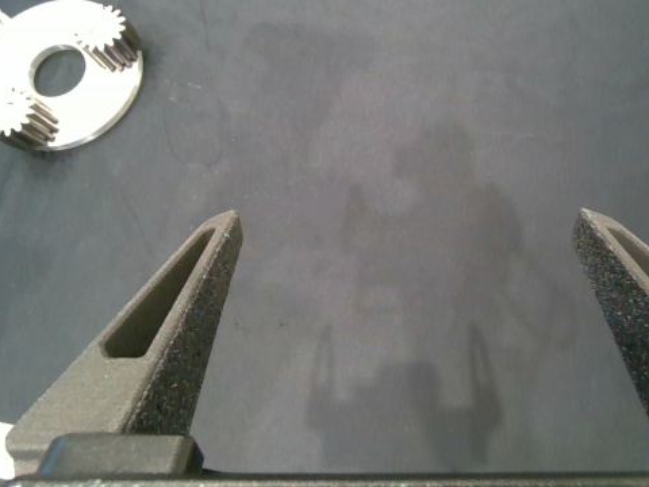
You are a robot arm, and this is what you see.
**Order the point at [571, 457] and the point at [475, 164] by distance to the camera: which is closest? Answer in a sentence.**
It's the point at [571, 457].

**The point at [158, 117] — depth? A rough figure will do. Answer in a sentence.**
Its depth is about 37 centimeters.

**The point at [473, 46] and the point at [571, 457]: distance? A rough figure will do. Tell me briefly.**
About 31 centimeters.

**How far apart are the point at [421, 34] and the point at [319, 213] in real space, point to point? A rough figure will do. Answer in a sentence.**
I get 17 centimeters.

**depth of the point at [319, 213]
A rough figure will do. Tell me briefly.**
Close to 34 centimeters.

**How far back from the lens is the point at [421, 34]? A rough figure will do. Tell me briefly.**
36 centimeters, roughly.

